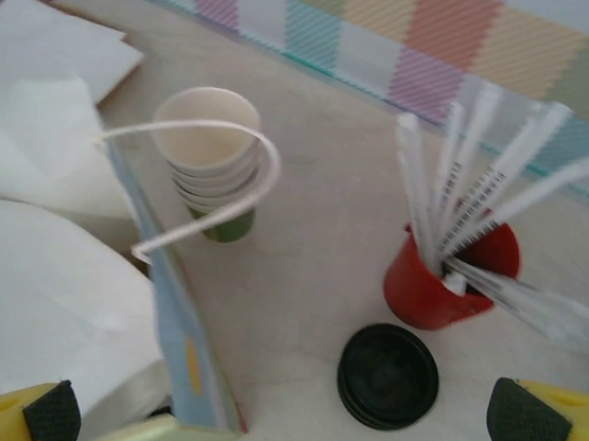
Quick one: lateral offset from the jaws to the white stick near <586, 168> (cm)? Format: JSON Count right as positive.
Answer: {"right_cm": 24.1}
How far does the hand have to reach forward to get level with the white stick near <586, 168> (cm)? Format: JSON
Answer: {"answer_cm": 25.1}
